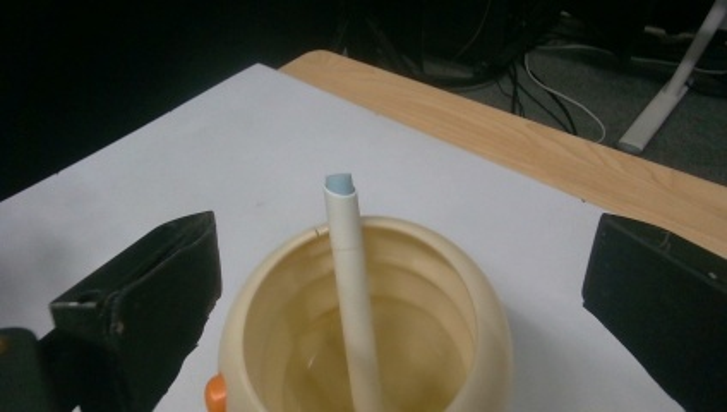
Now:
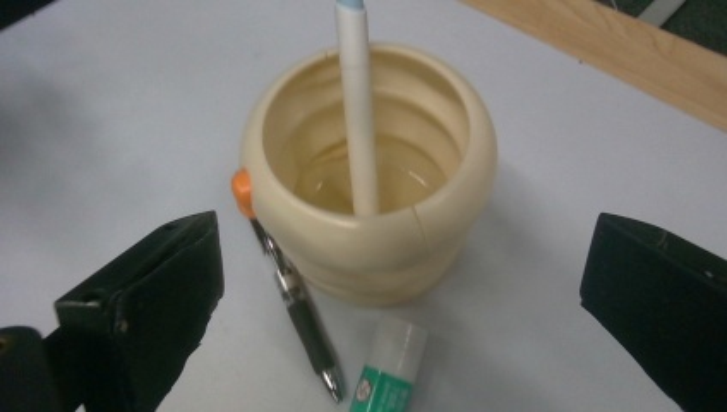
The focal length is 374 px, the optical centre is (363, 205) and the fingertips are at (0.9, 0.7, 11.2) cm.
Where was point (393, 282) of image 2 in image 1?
out of view
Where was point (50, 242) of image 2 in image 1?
out of view
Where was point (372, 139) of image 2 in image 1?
[368, 319]
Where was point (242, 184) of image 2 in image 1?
[216, 392]
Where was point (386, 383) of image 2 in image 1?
out of view
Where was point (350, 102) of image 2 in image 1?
[342, 283]
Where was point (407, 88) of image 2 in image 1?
[404, 256]
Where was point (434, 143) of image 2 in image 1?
[437, 305]
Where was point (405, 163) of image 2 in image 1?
[411, 322]
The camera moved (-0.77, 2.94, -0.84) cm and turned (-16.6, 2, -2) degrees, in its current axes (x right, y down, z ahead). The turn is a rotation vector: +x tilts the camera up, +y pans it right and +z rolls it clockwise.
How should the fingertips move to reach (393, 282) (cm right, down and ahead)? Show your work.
In image 1: out of view, so can't triangulate
Depth ≈ 15.1 cm
Right of the camera = (x - centre x) × depth / focal length = (393 - 363) × 15.1 / 374 = 1.2 cm
Down from the camera = (y - centre y) × depth / focal length = (282 - 205) × 15.1 / 374 = 3.1 cm
From the fingertips = (right, down, depth) - fingertips = (1.2, 3.1, 15.1) - (0.9, 0.7, 11.2) = (0.3, 2.4, 3.9) cm
If I closed now, would that point be between the fingertips? no
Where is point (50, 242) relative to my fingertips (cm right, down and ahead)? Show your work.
In image 1: out of view, so can't triangulate
Depth ≈ 23.6 cm
Right of the camera ≈ -19.9 cm
Down from the camera ≈ 2.4 cm
From the fingertips = (right, down, depth) - fingertips = (-19.9, 2.4, 23.6) - (0.9, 0.7, 11.2) = (-20.8, 1.7, 12.4) cm
If I closed now, would that point be between the fingertips? no
